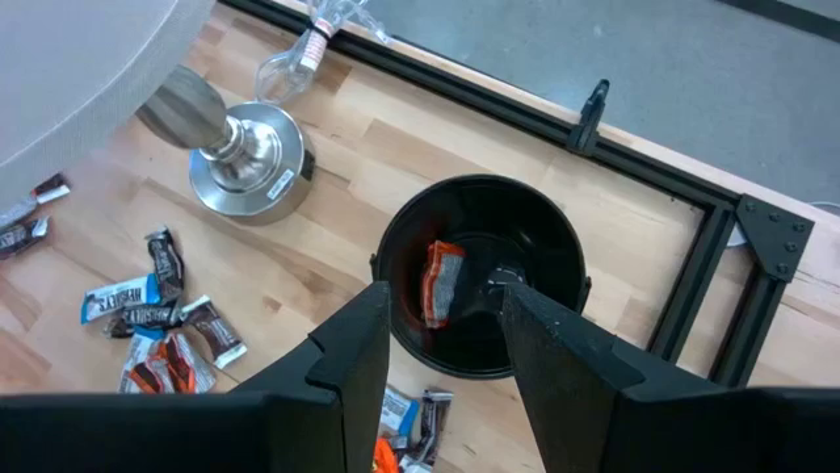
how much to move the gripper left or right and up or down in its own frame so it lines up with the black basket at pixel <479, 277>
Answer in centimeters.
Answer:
Right: 4.7 cm, down: 12.9 cm
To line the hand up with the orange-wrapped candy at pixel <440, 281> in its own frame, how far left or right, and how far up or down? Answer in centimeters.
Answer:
Right: 0.9 cm, down: 12.7 cm
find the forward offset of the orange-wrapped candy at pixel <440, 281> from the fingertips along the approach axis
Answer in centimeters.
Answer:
26.5 cm
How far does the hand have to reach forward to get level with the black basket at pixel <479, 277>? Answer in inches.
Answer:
10.9 in
